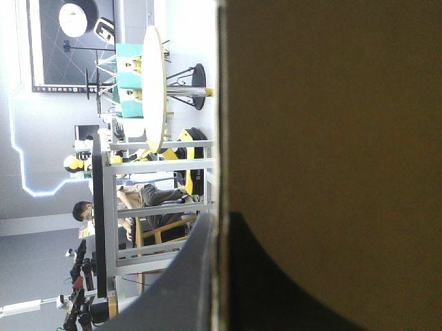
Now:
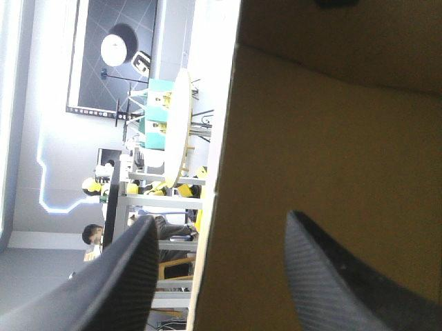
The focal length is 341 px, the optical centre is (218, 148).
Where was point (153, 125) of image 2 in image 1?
[127, 92]
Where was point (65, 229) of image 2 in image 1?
[54, 211]
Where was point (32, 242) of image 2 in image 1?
[23, 228]
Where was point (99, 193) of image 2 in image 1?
[82, 169]
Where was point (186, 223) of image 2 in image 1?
[176, 187]
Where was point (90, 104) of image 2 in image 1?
[58, 80]
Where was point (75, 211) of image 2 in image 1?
[61, 191]
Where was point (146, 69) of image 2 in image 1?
[110, 36]
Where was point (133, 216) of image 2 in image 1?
[122, 187]
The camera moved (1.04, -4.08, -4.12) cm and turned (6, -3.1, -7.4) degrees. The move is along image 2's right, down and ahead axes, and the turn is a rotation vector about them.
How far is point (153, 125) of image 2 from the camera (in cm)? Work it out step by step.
In image 1: (127, 92)
Lens distortion: small
Corrected for the turn = (127, 92) rotated by (-6, 3.1, 7.4) degrees = (153, 119)
Disparity in y = 119 - 125 = -6 px, too small to triangulate
Depth by eye ~ 295.8 cm
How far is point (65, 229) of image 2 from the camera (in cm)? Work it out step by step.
In image 1: (54, 211)
Lens distortion: small
Corrected for the turn = (54, 211) rotated by (-6, 3.1, 7.4) degrees = (64, 226)
Disparity in y = 226 - 229 = -3 px, too small to triangulate
Depth by eye ~ 435.9 cm
